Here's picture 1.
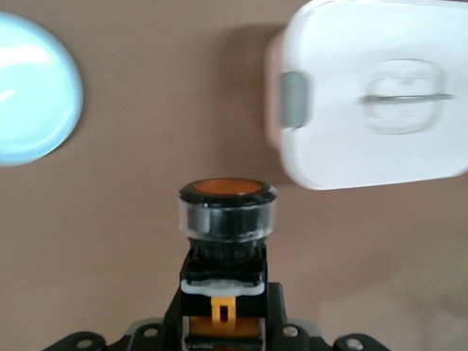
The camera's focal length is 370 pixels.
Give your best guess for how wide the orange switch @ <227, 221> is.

Around 3.3 centimeters, I'd say.

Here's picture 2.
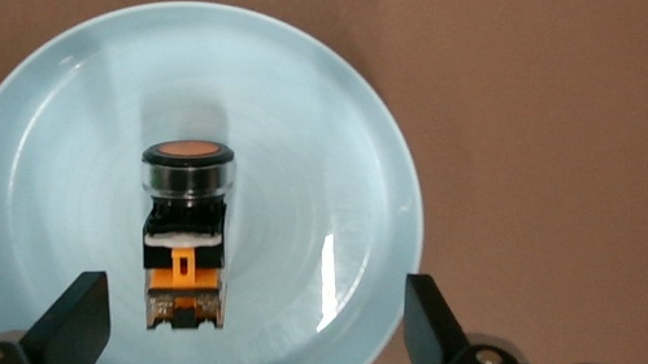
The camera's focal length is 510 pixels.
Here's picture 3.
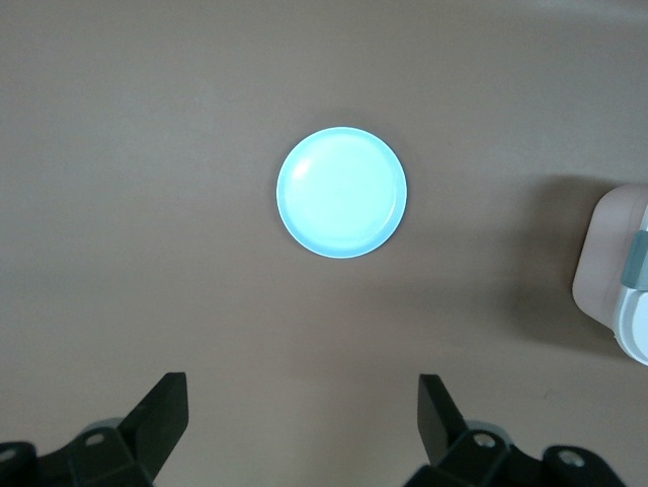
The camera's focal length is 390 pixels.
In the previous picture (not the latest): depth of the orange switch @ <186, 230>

It's 18.1 centimeters away.

